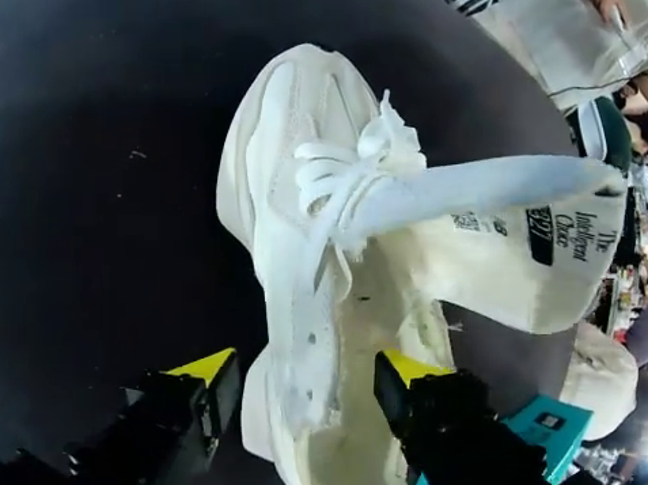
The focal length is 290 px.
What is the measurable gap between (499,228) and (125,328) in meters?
0.20

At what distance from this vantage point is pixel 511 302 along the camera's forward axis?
78mm

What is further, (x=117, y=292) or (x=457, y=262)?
(x=117, y=292)

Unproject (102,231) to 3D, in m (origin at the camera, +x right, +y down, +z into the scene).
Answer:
(-0.134, -0.007, 0.137)

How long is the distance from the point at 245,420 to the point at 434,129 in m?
0.29

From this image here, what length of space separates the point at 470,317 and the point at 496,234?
0.24 meters

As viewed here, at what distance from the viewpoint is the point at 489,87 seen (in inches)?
12.22

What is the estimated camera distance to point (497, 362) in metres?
0.30

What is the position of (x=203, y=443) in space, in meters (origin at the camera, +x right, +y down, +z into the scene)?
(-0.036, 0.061, 0.065)

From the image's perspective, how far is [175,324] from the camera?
0.16 metres

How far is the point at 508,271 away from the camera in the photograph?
0.07 metres

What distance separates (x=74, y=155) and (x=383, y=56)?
26.9cm

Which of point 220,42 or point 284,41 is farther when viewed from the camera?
point 284,41

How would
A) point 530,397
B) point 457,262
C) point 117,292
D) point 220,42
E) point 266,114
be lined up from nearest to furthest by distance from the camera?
point 457,262
point 266,114
point 117,292
point 220,42
point 530,397

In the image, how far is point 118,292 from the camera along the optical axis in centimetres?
14.1

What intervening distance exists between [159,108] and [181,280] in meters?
0.11

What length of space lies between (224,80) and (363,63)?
124 mm

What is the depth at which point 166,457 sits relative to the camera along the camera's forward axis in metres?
0.04

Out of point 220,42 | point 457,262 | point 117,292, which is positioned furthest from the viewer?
point 220,42

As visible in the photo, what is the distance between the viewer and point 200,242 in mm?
164

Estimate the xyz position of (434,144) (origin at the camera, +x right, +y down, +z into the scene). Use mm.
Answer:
(105, -93, 249)

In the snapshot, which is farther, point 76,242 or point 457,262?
point 76,242

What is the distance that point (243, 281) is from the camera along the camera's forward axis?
0.576 feet
